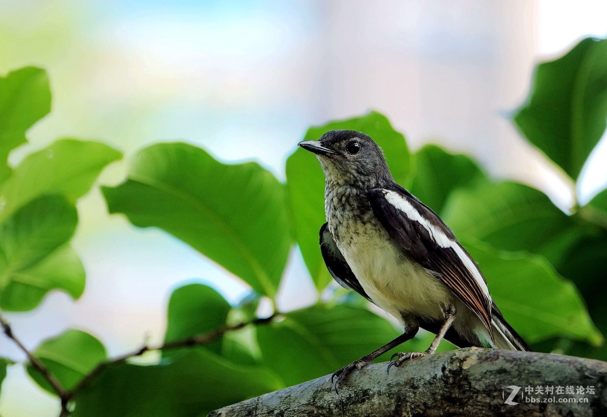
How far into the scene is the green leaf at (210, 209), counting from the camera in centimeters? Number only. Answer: 51
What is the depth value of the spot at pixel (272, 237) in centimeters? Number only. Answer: 52
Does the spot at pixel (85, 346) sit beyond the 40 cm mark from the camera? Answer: yes
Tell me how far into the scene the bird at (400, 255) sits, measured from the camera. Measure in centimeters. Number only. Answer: 46
